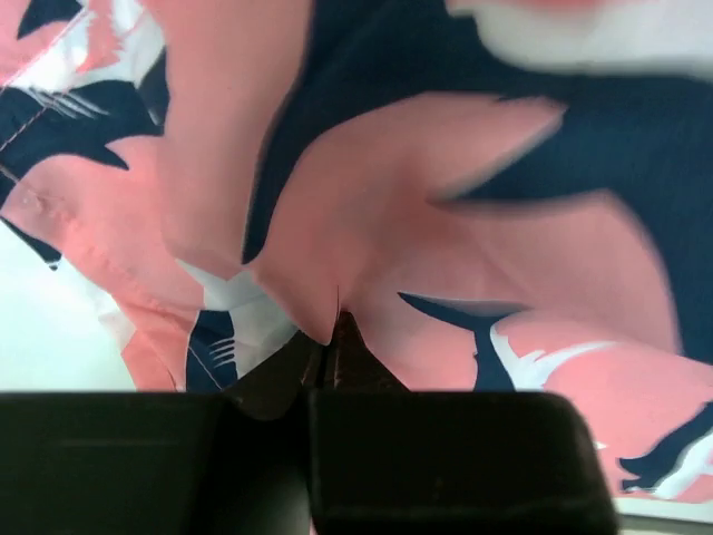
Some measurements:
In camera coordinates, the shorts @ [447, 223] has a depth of 120 mm.
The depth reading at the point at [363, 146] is 108 mm.
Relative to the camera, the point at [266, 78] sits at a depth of 99 mm.
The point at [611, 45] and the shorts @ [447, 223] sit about 53 mm from each other.
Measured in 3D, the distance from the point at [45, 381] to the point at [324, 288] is 139 mm.
